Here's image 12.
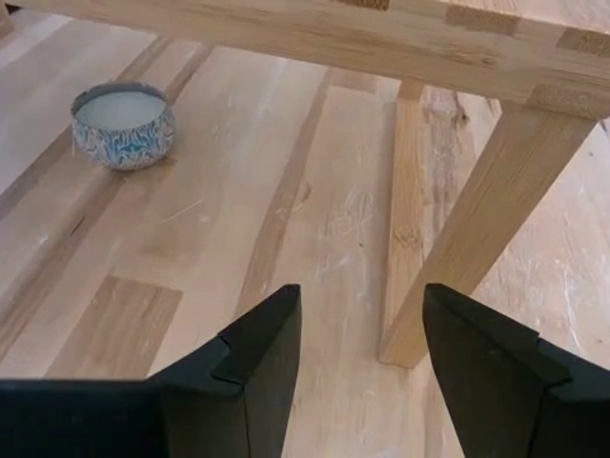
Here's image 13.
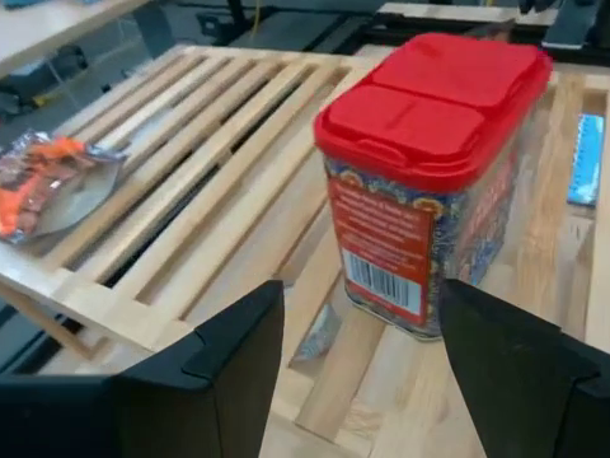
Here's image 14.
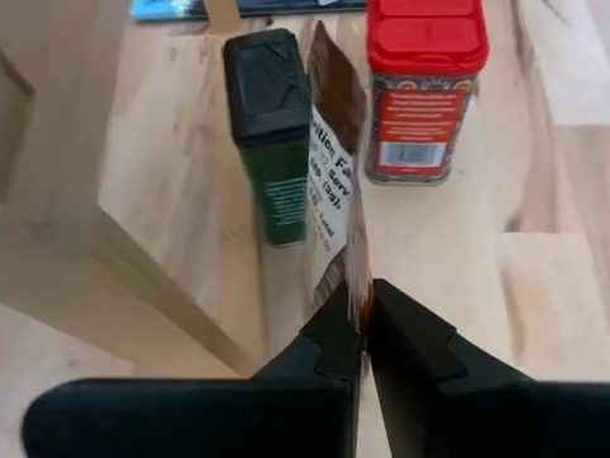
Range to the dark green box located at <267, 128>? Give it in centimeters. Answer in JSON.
{"estimate_cm": 14.8}

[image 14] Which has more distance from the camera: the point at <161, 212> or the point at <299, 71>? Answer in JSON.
{"estimate": "point at <161, 212>"}

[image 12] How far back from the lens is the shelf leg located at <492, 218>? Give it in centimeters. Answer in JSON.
{"estimate_cm": 12.5}

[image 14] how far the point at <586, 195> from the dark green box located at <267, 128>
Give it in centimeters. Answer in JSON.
{"estimate_cm": 18.7}

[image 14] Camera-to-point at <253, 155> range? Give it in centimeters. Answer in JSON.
{"estimate_cm": 15.6}

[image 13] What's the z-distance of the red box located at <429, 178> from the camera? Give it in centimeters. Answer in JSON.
{"estimate_cm": 10.4}

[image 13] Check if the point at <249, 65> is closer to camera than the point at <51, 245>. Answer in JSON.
{"estimate": false}

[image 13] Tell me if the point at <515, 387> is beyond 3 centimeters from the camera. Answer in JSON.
{"estimate": true}

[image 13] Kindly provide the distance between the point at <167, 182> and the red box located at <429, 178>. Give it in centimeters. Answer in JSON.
{"estimate_cm": 19.3}

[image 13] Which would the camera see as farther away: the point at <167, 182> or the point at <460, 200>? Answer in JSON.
{"estimate": "point at <167, 182>"}

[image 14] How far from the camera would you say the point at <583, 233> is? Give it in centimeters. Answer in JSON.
{"estimate_cm": 21.2}

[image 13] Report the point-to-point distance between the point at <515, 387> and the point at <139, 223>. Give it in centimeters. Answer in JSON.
{"estimate_cm": 21.2}

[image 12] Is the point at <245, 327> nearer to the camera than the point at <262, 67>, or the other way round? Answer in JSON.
{"estimate": "point at <245, 327>"}

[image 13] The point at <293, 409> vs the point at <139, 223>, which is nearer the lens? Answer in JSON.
{"estimate": "point at <293, 409>"}

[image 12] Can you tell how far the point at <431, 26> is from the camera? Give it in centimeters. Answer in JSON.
{"estimate_cm": 8.8}

